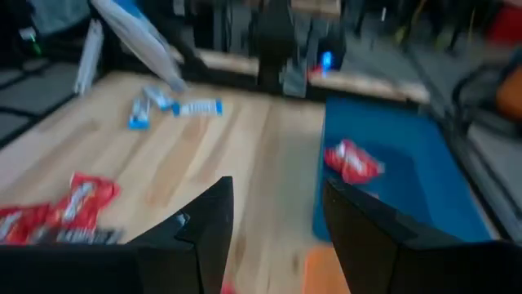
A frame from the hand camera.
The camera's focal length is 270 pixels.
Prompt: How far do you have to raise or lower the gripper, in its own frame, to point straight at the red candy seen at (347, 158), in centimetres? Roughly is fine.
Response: 11 cm down

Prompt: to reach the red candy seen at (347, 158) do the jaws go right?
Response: yes

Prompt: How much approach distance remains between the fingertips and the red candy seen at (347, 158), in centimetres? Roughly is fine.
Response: 29 cm

